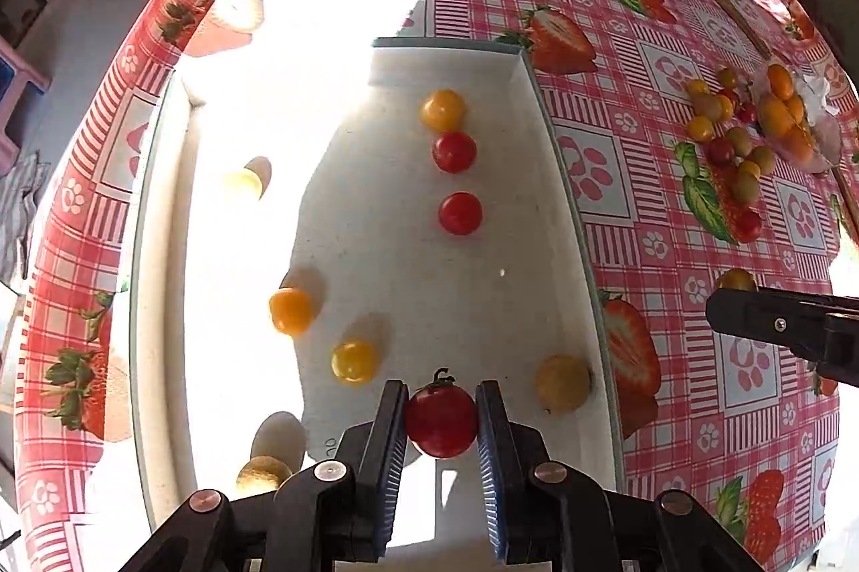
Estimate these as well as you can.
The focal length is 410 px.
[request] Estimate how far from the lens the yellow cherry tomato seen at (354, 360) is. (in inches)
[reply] 6.7in
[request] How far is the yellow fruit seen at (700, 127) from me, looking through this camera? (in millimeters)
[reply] 253mm
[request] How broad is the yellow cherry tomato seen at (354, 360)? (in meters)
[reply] 0.020m
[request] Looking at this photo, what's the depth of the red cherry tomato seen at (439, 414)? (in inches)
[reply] 4.4in
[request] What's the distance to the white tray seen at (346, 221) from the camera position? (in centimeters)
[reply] 20.2cm
